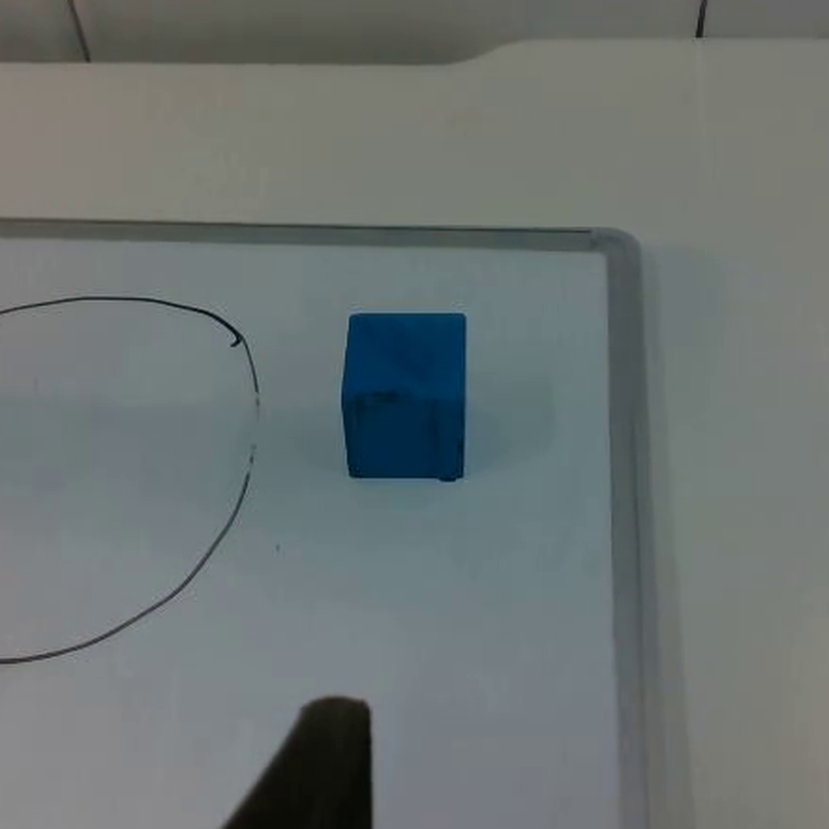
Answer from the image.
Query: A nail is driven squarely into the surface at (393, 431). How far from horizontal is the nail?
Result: 1 degree.
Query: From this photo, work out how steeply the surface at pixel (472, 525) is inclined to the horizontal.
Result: 0 degrees.
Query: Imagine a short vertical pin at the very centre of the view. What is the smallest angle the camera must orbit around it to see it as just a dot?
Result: 44 degrees.
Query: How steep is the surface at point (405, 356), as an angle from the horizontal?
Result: 1 degree.
